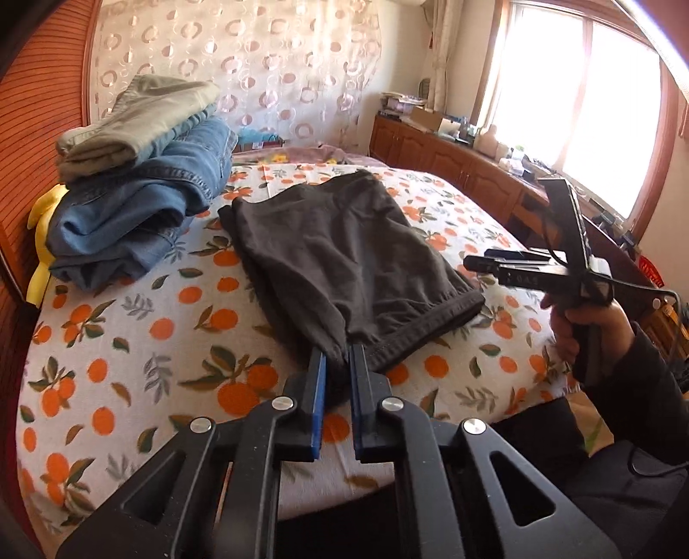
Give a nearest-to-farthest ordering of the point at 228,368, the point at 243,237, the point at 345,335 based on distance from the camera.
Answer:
the point at 228,368 → the point at 345,335 → the point at 243,237

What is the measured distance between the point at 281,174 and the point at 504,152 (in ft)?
5.511

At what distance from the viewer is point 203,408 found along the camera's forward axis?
0.451 ft

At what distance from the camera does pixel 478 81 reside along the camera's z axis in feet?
4.548

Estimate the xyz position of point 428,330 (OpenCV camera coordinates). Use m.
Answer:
(0.063, 0.030, 0.181)

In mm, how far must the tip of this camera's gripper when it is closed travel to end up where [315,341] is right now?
37

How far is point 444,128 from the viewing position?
60.27 inches

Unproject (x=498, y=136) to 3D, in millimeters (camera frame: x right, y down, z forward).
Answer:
(1100, -1053, 1375)

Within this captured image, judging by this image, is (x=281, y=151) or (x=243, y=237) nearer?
(x=243, y=237)

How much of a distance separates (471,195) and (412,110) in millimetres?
888

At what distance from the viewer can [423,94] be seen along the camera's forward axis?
1.852 meters

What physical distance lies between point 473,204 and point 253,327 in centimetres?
48.7

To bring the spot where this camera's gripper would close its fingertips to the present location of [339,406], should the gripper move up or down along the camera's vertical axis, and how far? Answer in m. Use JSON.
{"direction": "down", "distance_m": 0.040}

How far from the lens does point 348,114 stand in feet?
6.185

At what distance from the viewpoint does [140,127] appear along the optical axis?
13.7 centimetres

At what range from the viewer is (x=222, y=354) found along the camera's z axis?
168 millimetres

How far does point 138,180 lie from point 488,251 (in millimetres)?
402

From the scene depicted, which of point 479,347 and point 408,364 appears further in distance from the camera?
point 479,347

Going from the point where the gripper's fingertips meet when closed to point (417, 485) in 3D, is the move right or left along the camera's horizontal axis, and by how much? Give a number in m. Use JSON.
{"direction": "right", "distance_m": 0.017}

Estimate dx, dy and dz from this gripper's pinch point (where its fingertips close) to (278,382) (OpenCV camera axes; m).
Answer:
(-0.039, 0.026, 0.032)

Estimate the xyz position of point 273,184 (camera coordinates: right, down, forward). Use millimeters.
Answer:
(-100, -159, 375)

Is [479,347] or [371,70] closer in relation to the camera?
[479,347]

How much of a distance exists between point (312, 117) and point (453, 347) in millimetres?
2169

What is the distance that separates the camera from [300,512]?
0.106 meters

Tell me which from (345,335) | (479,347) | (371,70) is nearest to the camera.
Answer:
(345,335)

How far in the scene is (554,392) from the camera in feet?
0.587

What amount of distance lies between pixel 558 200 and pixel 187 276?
0.346m
